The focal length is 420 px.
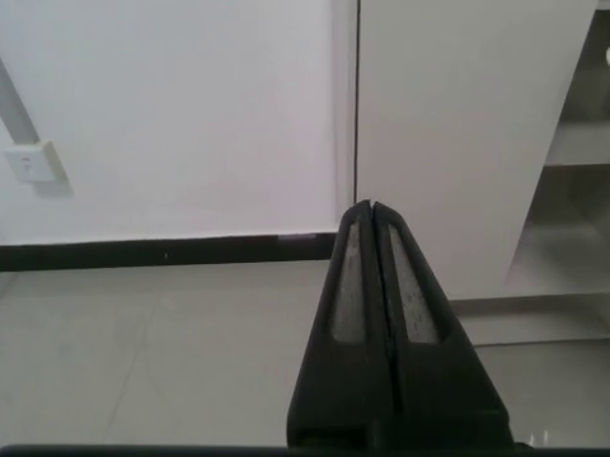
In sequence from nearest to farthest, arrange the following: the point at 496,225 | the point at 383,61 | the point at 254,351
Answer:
the point at 383,61
the point at 496,225
the point at 254,351

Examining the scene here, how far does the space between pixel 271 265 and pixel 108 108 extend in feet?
1.259

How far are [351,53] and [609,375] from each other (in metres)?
0.649

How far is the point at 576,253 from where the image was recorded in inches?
25.56

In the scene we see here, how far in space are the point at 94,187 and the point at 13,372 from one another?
32.7 cm

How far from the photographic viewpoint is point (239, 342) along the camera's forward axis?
705 mm

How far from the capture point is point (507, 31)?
0.376 m

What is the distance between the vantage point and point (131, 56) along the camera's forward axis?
2.075ft

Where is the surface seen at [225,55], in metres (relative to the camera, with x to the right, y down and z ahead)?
(-0.117, -0.258, 0.628)

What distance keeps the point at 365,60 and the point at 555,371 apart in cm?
58.2

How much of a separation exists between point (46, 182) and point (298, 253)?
1.499 ft

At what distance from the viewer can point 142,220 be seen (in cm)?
79.2

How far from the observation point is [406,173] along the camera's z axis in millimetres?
464

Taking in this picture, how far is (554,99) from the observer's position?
1.361ft

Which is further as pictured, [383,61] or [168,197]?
[168,197]

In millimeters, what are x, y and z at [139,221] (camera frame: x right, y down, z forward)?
(-307, -13, 794)

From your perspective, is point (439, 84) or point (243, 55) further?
point (243, 55)

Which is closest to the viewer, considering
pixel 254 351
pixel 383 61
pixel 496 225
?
pixel 383 61

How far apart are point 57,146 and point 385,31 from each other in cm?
59.0

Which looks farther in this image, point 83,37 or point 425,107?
point 83,37

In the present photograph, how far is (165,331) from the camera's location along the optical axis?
0.730 metres

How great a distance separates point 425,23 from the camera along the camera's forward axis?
1.218ft

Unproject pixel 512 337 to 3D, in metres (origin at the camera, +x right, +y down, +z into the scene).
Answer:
(0.355, 0.186, 0.678)
